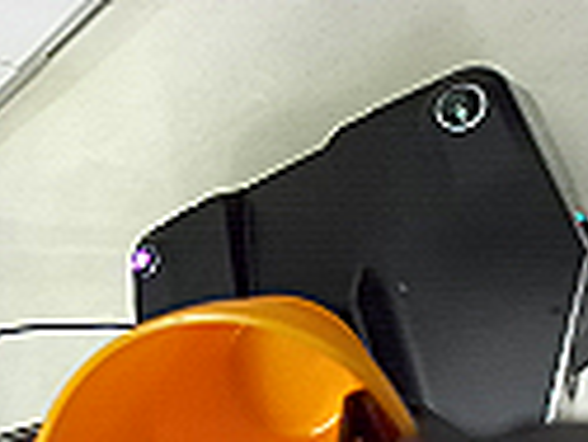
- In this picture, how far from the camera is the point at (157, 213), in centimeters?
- 116.4 centimeters
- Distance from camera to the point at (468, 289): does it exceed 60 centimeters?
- No
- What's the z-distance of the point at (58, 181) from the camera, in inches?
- 57.5 inches
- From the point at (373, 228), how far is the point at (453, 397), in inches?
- 7.6 inches
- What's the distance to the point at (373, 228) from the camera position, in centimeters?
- 49.0 centimeters
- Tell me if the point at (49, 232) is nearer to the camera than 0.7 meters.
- No
